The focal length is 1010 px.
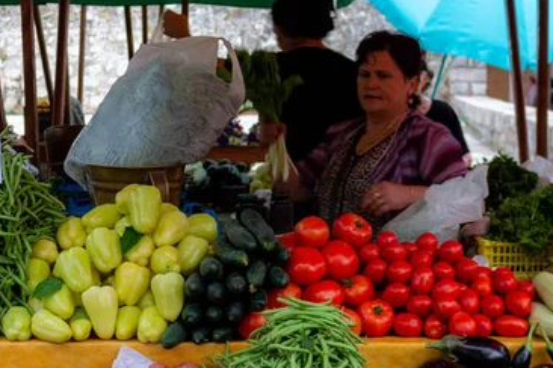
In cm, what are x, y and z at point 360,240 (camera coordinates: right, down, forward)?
(29, 20, 354)

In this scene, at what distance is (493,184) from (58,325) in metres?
2.36

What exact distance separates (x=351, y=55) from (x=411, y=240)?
12.8 meters

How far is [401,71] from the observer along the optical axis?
4454 mm

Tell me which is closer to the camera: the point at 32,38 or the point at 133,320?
the point at 133,320

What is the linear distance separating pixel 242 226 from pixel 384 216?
3.71ft

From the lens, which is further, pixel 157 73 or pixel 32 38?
pixel 32 38

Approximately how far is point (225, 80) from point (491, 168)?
1.44m

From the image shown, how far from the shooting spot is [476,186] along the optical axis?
406 cm

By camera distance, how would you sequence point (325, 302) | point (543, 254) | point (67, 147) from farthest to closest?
point (67, 147) → point (543, 254) → point (325, 302)

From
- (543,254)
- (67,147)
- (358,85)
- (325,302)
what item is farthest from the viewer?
(67,147)

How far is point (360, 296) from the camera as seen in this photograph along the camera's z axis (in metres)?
3.40

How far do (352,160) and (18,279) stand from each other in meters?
1.80

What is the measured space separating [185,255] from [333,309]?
0.60 meters

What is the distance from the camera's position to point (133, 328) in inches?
131

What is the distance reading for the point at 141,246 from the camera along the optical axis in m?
3.43

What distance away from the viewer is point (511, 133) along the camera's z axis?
13134 mm

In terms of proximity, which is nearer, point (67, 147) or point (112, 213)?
point (112, 213)

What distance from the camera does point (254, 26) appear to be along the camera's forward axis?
16.8m

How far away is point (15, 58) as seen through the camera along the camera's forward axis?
1602cm

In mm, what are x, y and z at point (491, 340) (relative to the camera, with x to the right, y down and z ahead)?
(685, 497, 3205)

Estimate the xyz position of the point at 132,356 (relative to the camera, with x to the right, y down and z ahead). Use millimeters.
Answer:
(-459, 550, 3193)

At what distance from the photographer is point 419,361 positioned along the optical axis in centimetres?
331
